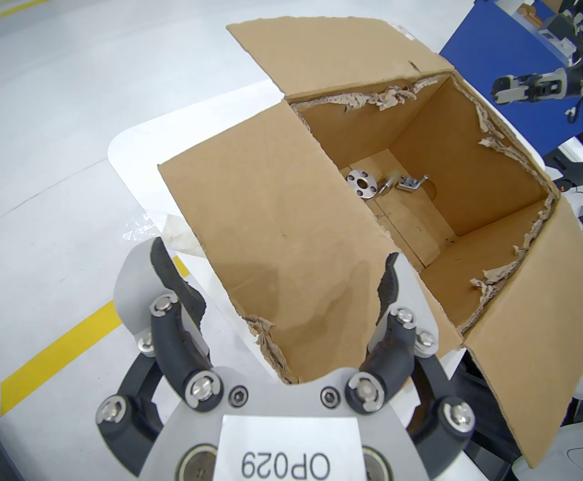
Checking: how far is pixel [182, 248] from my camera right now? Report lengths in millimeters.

279 mm.

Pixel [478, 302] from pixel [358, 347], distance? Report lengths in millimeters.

122 mm.

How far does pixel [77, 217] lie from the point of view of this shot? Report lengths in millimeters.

870 mm.

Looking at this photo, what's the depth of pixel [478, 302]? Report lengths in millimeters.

173 mm.

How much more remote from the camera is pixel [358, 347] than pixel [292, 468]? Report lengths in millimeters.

92 mm.

